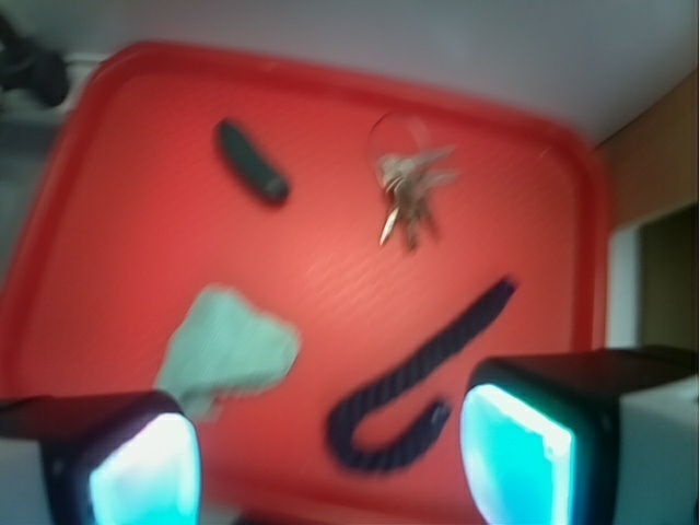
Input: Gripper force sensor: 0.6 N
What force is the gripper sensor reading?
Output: 0.6 N
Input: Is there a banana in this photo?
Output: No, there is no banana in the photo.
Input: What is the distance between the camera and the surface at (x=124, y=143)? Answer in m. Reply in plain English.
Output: Maybe 0.284 m.
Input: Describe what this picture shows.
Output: A robot's gripper is over a red tray holding a bunch of keys, a dark green pickle-shaped object, a pale green cloth and a dark, curved, ridged strip.
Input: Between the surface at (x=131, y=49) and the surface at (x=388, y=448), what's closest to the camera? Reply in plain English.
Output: That would be the surface at (x=388, y=448).
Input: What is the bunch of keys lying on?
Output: The keys are lying on a red tray.
